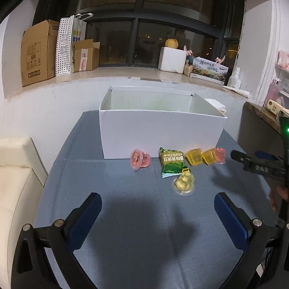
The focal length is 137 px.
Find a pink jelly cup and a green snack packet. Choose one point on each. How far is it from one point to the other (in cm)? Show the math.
Pink jelly cup: at (140, 159), depth ≈ 27.5 cm
Green snack packet: at (172, 163), depth ≈ 29.4 cm
Difference across the image ≈ 6.9 cm
Depth difference = 29.4 - 27.5 = 1.9 cm
Straight-line distance = √(difference across the image² + depth difference²) = √(6.9² + 1.9²) = 7.2 cm
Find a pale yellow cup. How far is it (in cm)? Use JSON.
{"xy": [184, 183], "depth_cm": 26.1}
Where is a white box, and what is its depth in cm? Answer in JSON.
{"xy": [159, 136], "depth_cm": 28.6}
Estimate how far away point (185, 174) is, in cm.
26.7
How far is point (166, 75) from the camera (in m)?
0.652
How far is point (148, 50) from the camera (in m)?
0.843
